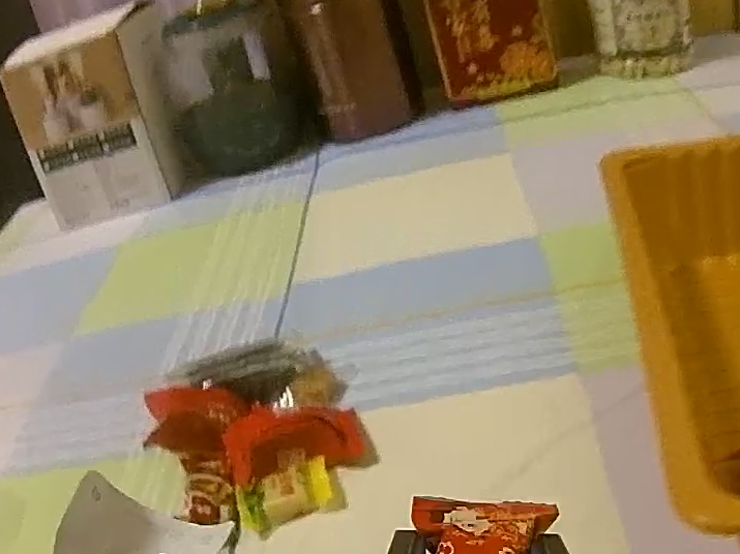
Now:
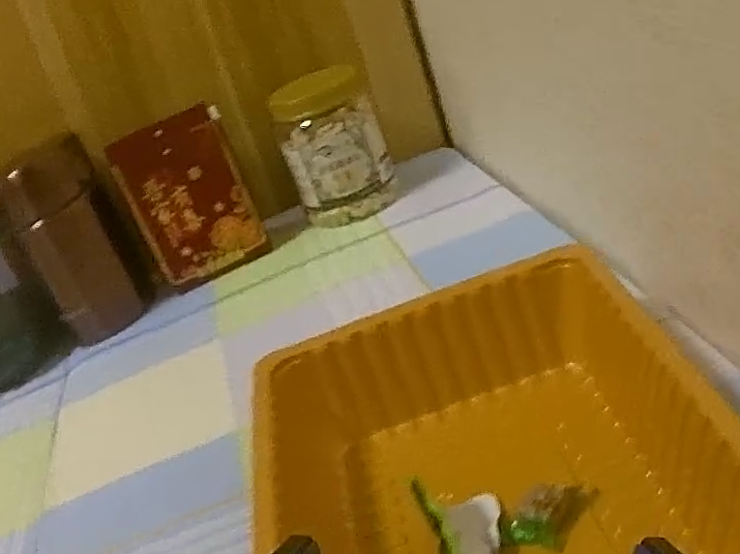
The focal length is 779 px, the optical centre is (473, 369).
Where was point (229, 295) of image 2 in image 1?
[513, 118]
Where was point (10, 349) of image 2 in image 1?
[259, 130]
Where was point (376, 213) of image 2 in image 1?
[673, 74]
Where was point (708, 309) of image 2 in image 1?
out of view
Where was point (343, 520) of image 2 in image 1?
[684, 328]
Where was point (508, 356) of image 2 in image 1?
out of view
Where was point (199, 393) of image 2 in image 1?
[488, 197]
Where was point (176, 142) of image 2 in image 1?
out of view
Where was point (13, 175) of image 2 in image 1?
out of view
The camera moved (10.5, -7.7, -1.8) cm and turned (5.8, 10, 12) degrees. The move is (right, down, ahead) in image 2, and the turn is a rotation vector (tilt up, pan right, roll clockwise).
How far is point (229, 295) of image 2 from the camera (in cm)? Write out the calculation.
Match in image 1: (513, 118)
Lens distortion: too large to triangulate
Depth by eye ≈ 70.0 cm
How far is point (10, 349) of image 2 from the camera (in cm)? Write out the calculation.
Match in image 1: (259, 130)
Lens distortion: too large to triangulate
Depth by eye ≈ 67.2 cm
